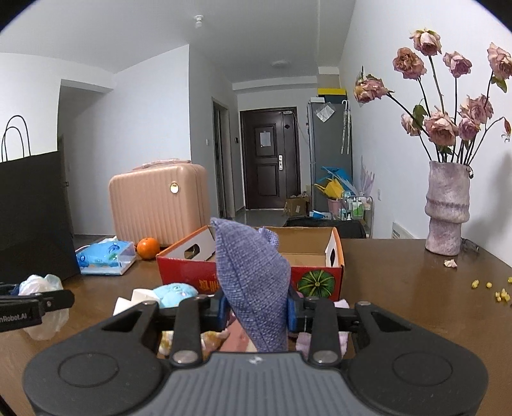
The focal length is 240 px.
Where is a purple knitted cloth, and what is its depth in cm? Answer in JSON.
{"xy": [253, 273], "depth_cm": 10.2}
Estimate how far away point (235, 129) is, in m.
4.424
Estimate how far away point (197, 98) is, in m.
2.795
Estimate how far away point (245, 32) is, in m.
2.206
